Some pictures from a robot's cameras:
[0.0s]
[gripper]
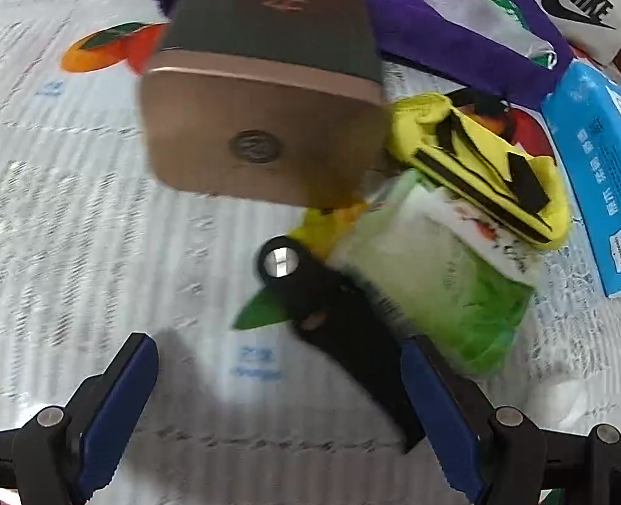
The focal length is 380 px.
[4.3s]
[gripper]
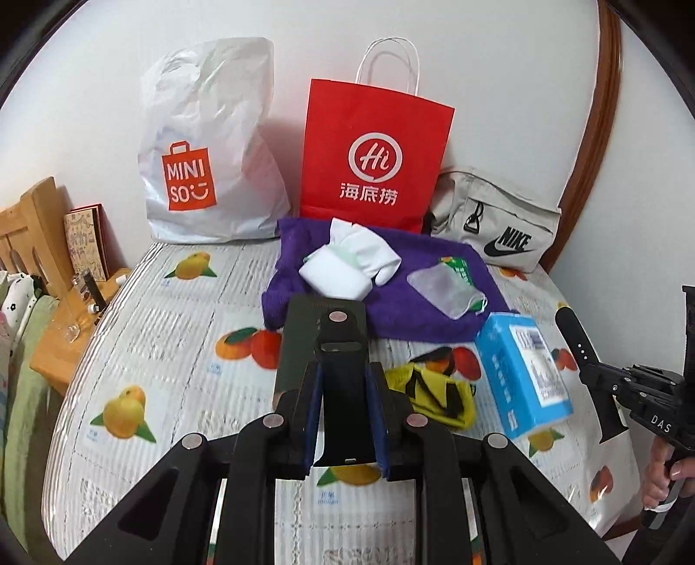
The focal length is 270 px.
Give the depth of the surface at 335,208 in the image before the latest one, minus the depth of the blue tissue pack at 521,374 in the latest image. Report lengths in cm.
-8.1 centimetres

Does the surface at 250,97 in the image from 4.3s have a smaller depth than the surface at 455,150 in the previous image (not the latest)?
no

